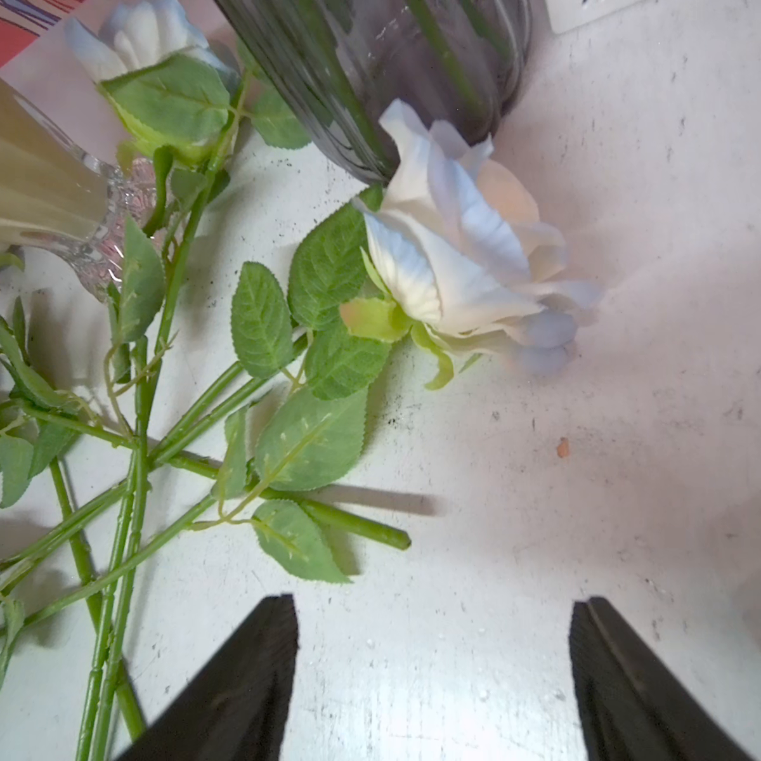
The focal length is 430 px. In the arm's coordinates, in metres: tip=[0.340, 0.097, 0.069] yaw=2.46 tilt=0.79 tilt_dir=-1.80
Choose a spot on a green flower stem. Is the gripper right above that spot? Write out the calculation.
Green flower stem: at (125, 693)
Spot straight below the gripper: (513, 573)
Offset right in the image ≈ -0.203 m
Offset up in the image ≈ -0.071 m
Image right, in the arm's axes = (cos(yaw), sin(yaw)) = (cos(2.46), sin(2.46)) = (-0.777, 0.630)
Image up, in the arm's axes = (-sin(yaw), cos(yaw)) = (-0.630, -0.777)
Move = offset right × image right + offset up × image up = -0.203 × (-0.777, 0.630) + (-0.071) × (-0.630, -0.777) = (0.202, -0.073) m
New position = tip + move = (0.340, 0.097) + (0.202, -0.073) = (0.542, 0.024) m
Length of the move = √(0.202² + (-0.073)²) = 0.215 m
Lined up (within 0.02 m)? 0.215 ≥ 0.02, so no
